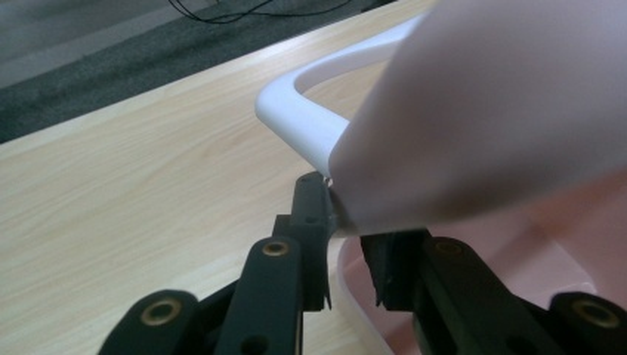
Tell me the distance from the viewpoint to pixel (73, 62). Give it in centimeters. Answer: Maybe 119.2 cm.
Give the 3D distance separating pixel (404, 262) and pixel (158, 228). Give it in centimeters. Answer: It comes to 28.7 cm.
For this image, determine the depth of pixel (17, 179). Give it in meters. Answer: Estimated at 0.324 m.
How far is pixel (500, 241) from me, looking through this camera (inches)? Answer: I'd estimate 12.0 in.
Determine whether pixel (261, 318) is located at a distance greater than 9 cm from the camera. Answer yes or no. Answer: No
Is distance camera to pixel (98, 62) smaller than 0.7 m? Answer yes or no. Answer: No
